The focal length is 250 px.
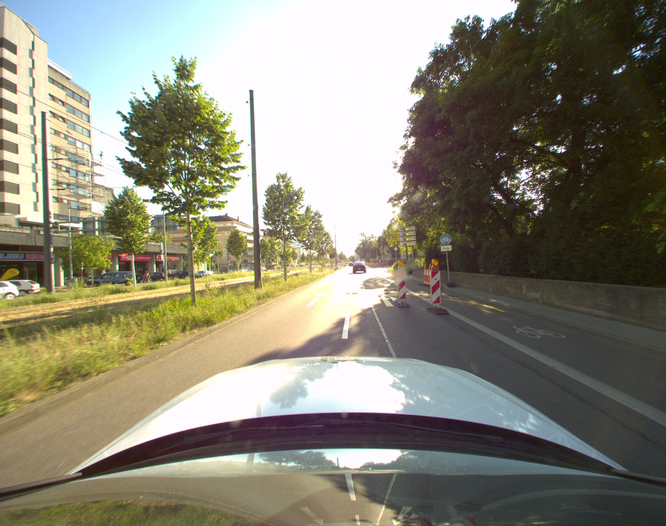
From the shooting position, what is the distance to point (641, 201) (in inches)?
227

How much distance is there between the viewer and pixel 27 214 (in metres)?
35.2

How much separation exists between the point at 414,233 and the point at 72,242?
128 feet

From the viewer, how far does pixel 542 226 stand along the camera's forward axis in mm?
8964

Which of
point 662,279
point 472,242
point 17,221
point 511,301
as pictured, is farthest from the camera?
point 17,221

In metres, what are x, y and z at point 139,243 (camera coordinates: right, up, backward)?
(-14.39, 1.26, -18.14)

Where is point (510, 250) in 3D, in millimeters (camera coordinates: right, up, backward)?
(7640, 464, -11029)

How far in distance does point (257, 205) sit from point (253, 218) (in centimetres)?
72

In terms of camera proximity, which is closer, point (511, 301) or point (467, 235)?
point (511, 301)

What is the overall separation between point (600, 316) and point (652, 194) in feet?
9.29

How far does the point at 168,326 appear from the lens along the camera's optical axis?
17.1 ft

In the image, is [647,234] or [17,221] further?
[17,221]

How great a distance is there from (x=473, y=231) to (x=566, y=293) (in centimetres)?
1072

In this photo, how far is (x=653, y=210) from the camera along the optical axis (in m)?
5.43

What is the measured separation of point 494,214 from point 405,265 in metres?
16.5

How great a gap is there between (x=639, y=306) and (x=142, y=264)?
63607 mm

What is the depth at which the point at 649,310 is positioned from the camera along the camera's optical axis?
4.89 meters

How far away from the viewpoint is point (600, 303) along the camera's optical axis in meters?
5.85

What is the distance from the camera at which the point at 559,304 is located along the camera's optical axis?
7.02m

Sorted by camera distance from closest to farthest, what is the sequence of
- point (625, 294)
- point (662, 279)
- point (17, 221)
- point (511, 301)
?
point (625, 294)
point (662, 279)
point (511, 301)
point (17, 221)

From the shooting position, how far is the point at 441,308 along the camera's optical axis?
8154 millimetres

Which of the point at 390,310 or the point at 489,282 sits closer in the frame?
the point at 390,310

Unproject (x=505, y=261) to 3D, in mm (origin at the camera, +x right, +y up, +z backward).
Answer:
(7538, 21, -11189)
